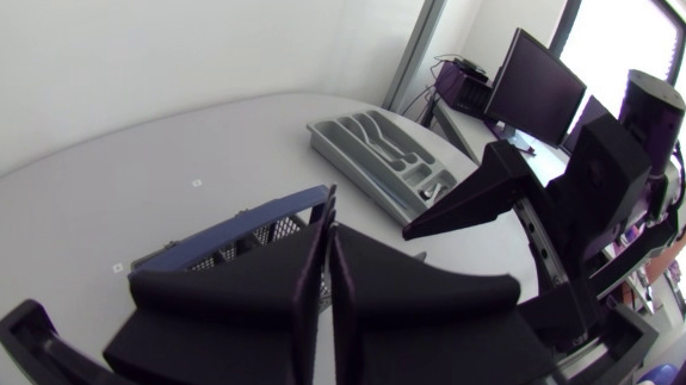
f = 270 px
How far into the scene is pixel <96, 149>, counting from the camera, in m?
Roughly 0.423 m.

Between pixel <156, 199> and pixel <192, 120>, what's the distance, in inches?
Around 10.9 in, point to point.

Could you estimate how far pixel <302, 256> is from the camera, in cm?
I'd estimate 7.0 cm.

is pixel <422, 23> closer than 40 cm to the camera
no

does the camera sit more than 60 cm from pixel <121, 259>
no

